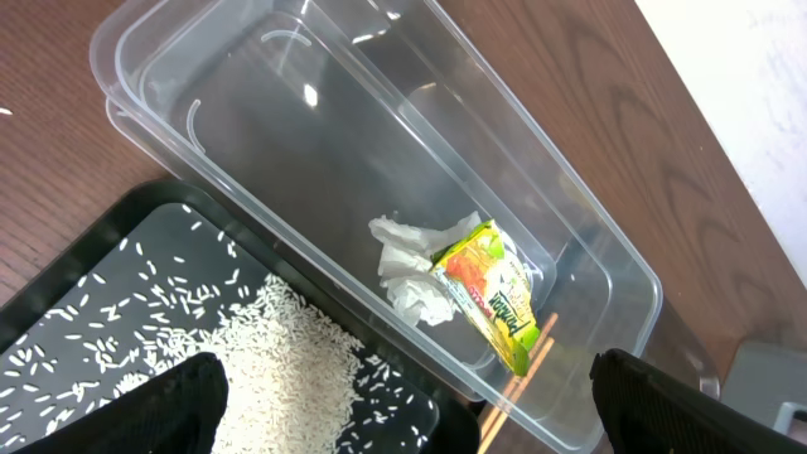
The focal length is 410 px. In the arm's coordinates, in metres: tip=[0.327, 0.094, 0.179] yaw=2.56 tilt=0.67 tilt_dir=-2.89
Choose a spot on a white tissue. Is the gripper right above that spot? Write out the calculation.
White tissue: pixel (416, 294)
Spot straight below the gripper: (267, 285)
Gap right in the picture ≈ 0.085 m
Gap up in the picture ≈ -0.005 m
Picture right, in the arm's axes = (cos(yaw), sin(yaw)) = (cos(2.56), sin(2.56)) = (-0.836, 0.549)
Picture up, in the arm's axes = (-sin(yaw), cos(yaw)) = (-0.549, -0.836)
Move = gap right * picture right + gap up * picture up = 0.085 * (-0.836, 0.549) + (-0.005) * (-0.549, -0.836) = (-0.068, 0.051) m
Target = tip + move = (0.327, 0.094) + (-0.068, 0.051) = (0.259, 0.145) m
Distance to move = sqrt((-0.068)^2 + 0.051^2) = 0.085 m
Lined up (within 0.02 m)? 0.085 >= 0.02, so no
